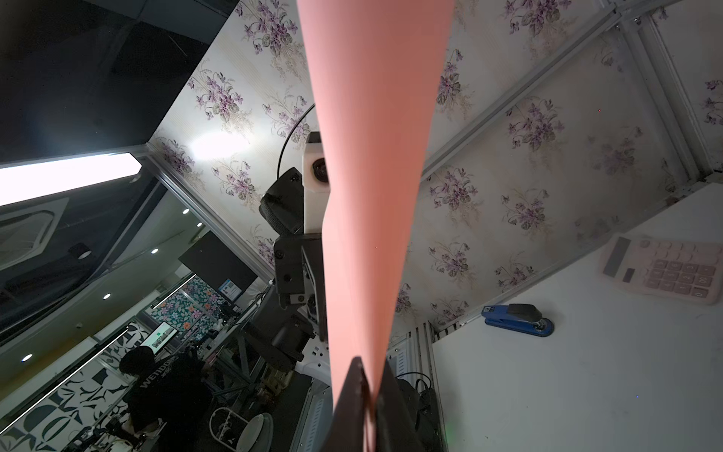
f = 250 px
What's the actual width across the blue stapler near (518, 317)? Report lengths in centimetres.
6.5
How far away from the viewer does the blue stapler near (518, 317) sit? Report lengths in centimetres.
56.4
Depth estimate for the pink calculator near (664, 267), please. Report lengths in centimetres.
45.8
